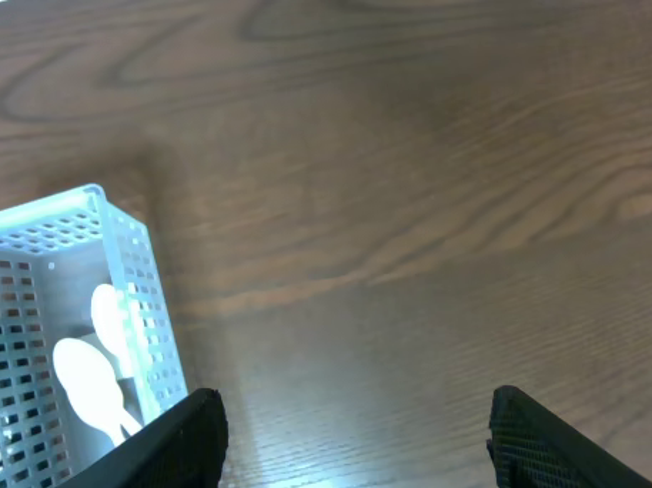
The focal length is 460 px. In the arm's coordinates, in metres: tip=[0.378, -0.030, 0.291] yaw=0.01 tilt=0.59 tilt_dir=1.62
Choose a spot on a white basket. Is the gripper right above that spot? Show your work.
White basket: at (29, 257)
Spot straight below the gripper: (359, 353)
Gap right in the picture ≈ -0.285 m
Gap up in the picture ≈ 0.079 m
Picture right, in the arm's axes = (cos(yaw), sin(yaw)) = (cos(0.01), sin(0.01)) = (1.000, 0.010)
Picture up, in the arm's axes = (-sin(yaw), cos(yaw)) = (-0.010, 1.000)
Move = gap right * picture right + gap up * picture up = -0.285 * (1.000, 0.010) + 0.079 * (-0.010, 1.000) = (-0.286, 0.076) m
Goal = tip + move = (0.378, -0.030) + (-0.286, 0.076) = (0.092, 0.046) m
Distance to move = sqrt((-0.286)^2 + 0.076^2) = 0.296 m
Lined up (within 0.02 m)? 0.296 >= 0.02, so no
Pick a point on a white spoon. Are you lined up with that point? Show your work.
White spoon: at (83, 366)
Spot straight below the gripper: (359, 353)
Gap right in the picture ≈ -0.227 m
Gap up in the picture ≈ -0.012 m
Picture right, in the arm's axes = (cos(yaw), sin(yaw)) = (cos(0.01), sin(0.01)) = (1.000, 0.010)
Picture up, in the arm's axes = (-sin(yaw), cos(yaw)) = (-0.010, 1.000)
Move = gap right * picture right + gap up * picture up = -0.227 * (1.000, 0.010) + (-0.012) * (-0.010, 1.000) = (-0.227, -0.014) m
Goal = tip + move = (0.378, -0.030) + (-0.227, -0.014) = (0.151, -0.044) m
Distance to move = sqrt((-0.227)^2 + (-0.014)^2) = 0.227 m
Lined up (within 0.02 m)? 0.227 >= 0.02, so no
